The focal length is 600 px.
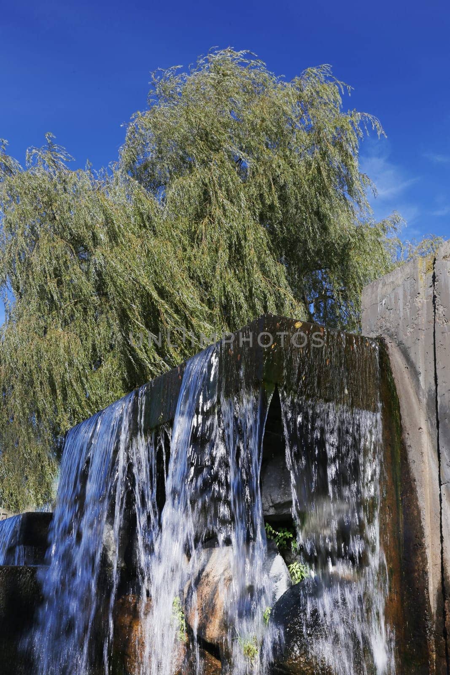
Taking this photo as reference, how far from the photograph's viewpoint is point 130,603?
14.2 feet

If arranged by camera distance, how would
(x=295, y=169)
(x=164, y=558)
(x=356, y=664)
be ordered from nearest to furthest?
(x=356, y=664)
(x=164, y=558)
(x=295, y=169)

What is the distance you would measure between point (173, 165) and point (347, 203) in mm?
2847

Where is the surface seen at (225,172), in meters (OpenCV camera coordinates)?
(0.01, -2.43, 8.77)

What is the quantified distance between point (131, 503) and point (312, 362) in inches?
90.2

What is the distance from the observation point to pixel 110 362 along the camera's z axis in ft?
25.2

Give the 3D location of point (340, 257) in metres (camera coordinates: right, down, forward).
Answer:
(1.82, -1.25, 9.42)

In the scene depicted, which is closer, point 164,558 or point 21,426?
point 164,558

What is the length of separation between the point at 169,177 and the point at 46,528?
226 inches

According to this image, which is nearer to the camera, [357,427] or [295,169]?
[357,427]

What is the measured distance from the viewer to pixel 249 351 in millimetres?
3227

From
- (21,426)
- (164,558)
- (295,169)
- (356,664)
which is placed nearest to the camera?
(356,664)

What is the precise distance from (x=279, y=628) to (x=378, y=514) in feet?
2.43

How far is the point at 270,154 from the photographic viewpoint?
9.18 metres

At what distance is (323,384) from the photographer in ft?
10.2

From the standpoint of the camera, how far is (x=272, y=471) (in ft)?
12.1

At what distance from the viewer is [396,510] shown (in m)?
2.90

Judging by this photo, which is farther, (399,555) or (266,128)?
(266,128)

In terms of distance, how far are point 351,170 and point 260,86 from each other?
7.12 feet

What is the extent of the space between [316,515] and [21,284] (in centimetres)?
628

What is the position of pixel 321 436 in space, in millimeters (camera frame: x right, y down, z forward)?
(498, 508, 3078)

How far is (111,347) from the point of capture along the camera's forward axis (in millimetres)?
7969

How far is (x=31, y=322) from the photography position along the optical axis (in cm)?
791
